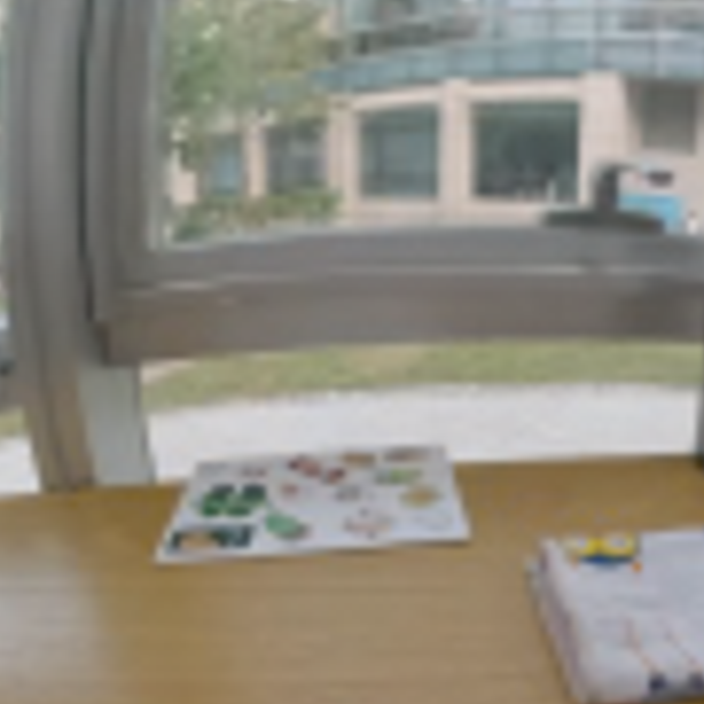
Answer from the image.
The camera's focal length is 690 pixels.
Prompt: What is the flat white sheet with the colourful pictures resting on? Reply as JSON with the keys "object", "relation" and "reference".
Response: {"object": "white sheet with colourful pictures", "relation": "on", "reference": "wooden surface"}

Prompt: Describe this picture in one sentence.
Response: A white sheet with small colourful pictures and a white item with a yellow and blue design rest on a wooden surface by a window that looks out on grass, a tree and a building.

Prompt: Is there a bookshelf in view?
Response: No, there is no bookshelf in view.

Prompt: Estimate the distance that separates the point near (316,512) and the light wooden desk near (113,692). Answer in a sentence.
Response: Measured in 3D, the distance from the point near (316,512) to the light wooden desk near (113,692) is 0.203 metres.

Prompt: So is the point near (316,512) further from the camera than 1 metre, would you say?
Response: No.

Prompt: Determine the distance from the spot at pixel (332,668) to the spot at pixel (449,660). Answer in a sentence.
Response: The segment joining the spot at pixel (332,668) and the spot at pixel (449,660) has a length of 0.060 metres.

